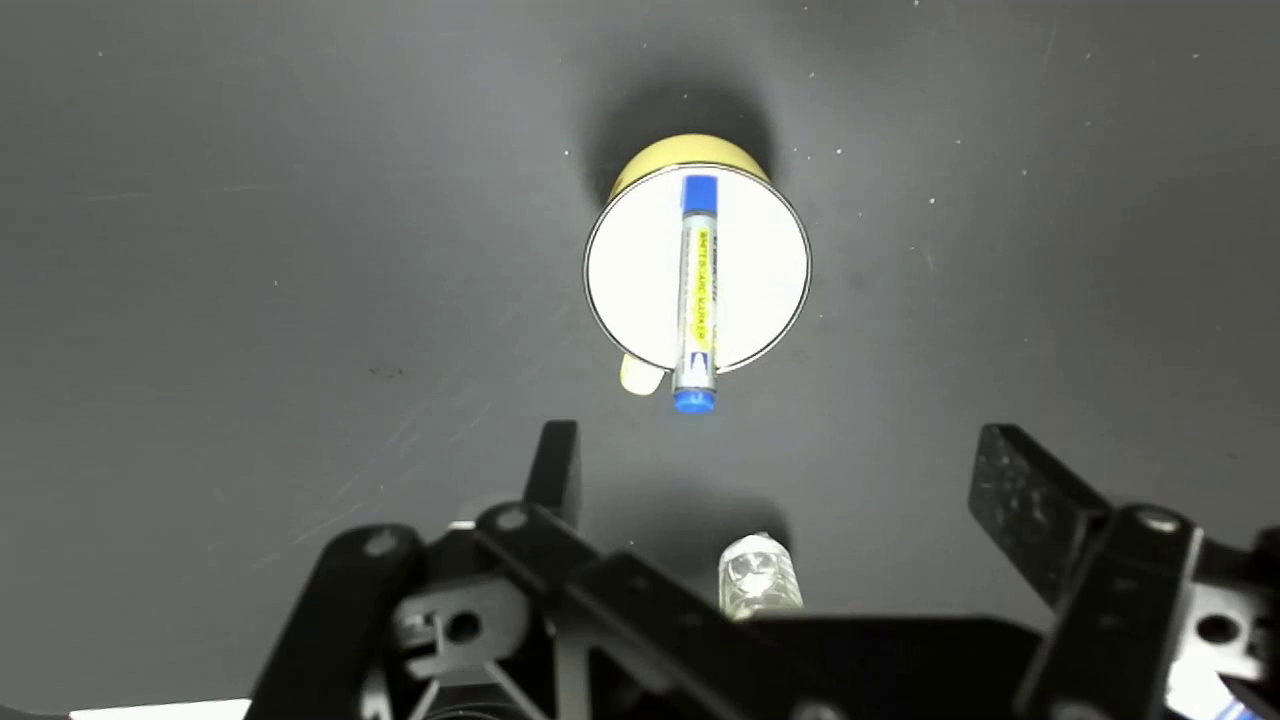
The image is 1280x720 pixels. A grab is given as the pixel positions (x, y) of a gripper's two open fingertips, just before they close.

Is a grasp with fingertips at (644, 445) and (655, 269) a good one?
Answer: No

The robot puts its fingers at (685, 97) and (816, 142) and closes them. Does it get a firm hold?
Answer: No

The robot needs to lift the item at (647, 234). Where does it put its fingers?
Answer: [[561, 289], [731, 398]]

